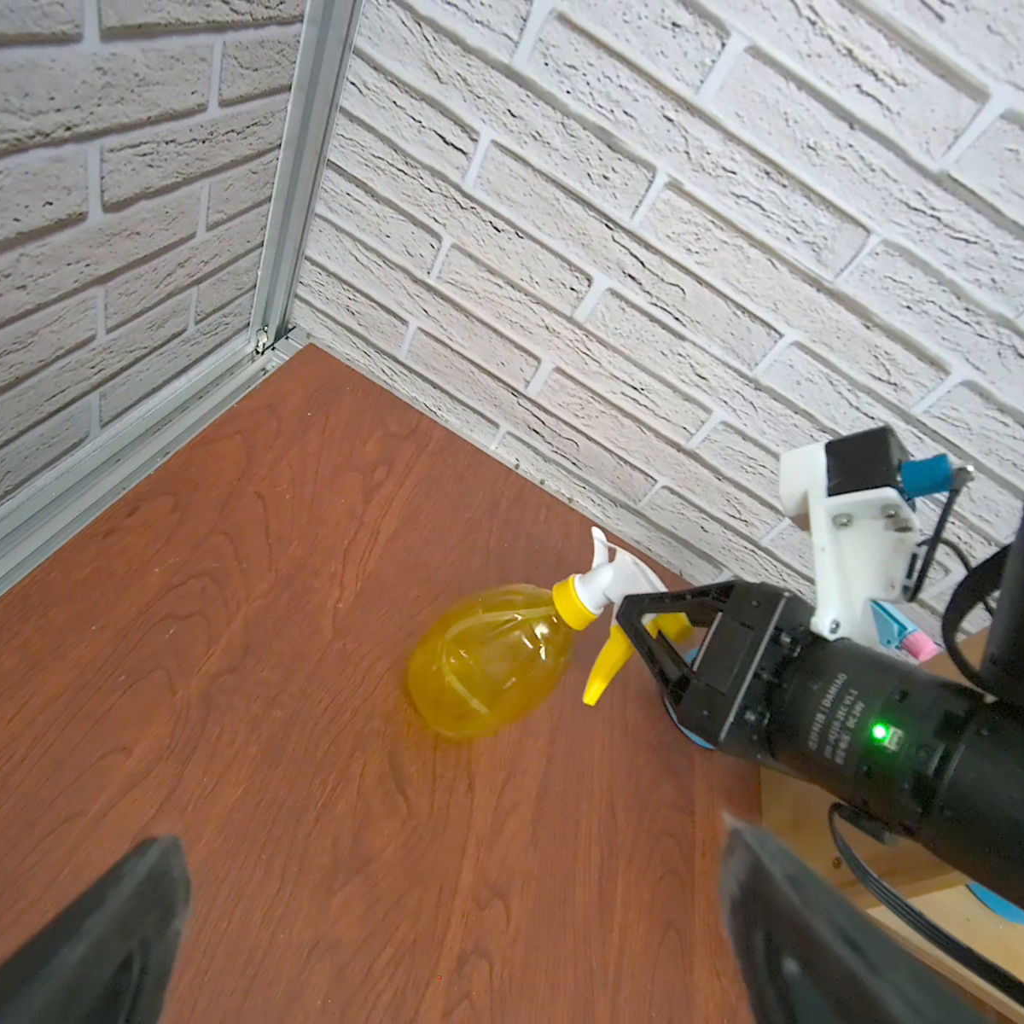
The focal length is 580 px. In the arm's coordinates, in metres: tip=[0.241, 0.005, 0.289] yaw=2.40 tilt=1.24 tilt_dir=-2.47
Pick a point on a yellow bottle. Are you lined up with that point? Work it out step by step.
Yellow bottle: at (485, 660)
Spot straight below the gripper: (229, 1012)
Error right in the image ~ 0.109 m
Error up in the image ~ 0.166 m
Image right, in the arm's axes = (cos(yaw), sin(yaw)) = (cos(2.40), sin(2.40)) = (-0.737, 0.675)
Image up, in the arm's axes = (-sin(yaw), cos(yaw)) = (-0.675, -0.737)
Move = error right * image right + error up * image up = 0.109 * (-0.737, 0.675) + 0.166 * (-0.675, -0.737) = (-0.192, -0.049) m
New position = tip + move = (0.241, 0.005) + (-0.192, -0.049) = (0.049, -0.044) m
Length of the move = sqrt((-0.192)**2 + (-0.049)**2) = 0.198 m
Lined up (within 0.02 m)? 0.198 >= 0.02, so no
